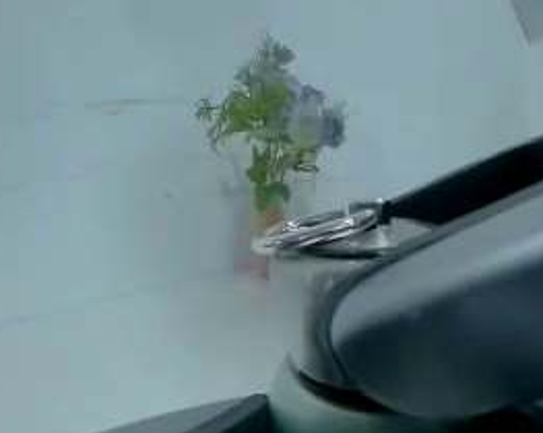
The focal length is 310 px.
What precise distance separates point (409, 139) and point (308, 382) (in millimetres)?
736

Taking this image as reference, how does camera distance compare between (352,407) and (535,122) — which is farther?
(535,122)

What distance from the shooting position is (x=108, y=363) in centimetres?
29.9

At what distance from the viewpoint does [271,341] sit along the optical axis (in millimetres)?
309

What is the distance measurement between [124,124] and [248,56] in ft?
0.773

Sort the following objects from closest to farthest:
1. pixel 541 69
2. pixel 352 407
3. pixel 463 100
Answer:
pixel 352 407 → pixel 463 100 → pixel 541 69

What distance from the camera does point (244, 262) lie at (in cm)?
56.2

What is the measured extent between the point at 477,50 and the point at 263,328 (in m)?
1.049

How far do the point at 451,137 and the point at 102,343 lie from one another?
888mm

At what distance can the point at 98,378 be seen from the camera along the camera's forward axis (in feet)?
0.898

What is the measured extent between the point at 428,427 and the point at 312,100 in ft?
1.426

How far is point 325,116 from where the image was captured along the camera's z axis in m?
0.333

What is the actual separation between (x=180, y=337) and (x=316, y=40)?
0.577m

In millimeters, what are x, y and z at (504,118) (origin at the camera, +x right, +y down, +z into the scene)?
(798, -377, 882)

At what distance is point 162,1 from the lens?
1.575ft

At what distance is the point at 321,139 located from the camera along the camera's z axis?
0.334m

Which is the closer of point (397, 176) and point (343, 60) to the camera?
point (343, 60)

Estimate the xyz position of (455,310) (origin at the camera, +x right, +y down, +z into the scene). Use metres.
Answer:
(0.022, 0.012, 0.033)

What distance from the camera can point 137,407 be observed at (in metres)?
0.229

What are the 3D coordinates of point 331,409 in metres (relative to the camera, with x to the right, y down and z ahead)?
(0.014, 0.055, 0.078)

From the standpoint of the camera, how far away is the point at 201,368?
10.92 inches

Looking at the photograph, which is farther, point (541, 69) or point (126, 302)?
point (541, 69)

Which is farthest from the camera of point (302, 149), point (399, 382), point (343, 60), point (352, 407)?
point (343, 60)
